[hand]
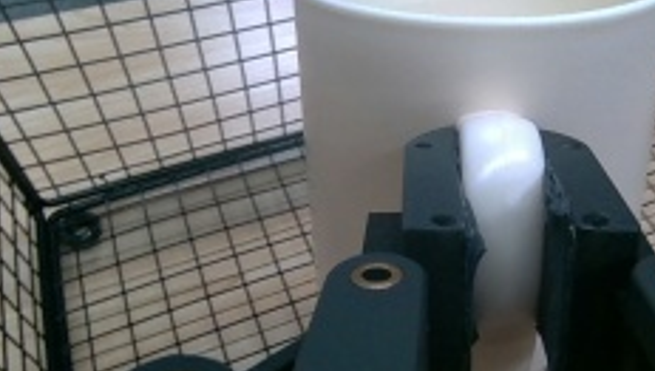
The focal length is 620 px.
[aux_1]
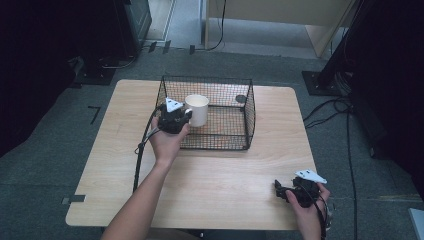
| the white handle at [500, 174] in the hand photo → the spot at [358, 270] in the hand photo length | 2.6 cm |
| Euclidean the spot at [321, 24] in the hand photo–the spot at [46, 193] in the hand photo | 19.5 cm |
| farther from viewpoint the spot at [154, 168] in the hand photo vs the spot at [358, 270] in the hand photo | the spot at [154, 168] in the hand photo |
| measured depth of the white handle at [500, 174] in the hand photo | 8.5 cm |
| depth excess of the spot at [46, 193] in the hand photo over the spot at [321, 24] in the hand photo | 15.9 cm |
